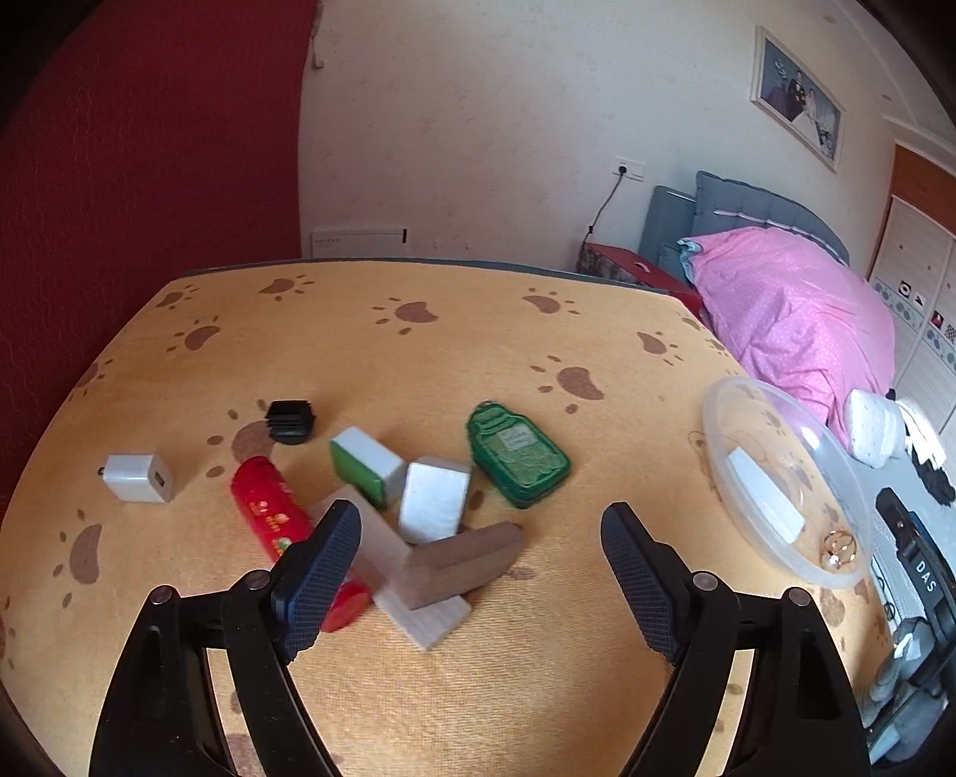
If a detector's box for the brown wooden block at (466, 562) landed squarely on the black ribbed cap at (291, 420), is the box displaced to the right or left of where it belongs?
left
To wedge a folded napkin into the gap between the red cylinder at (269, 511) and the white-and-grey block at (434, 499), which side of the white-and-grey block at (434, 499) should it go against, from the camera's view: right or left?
left
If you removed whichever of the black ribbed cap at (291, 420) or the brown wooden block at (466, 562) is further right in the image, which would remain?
the black ribbed cap
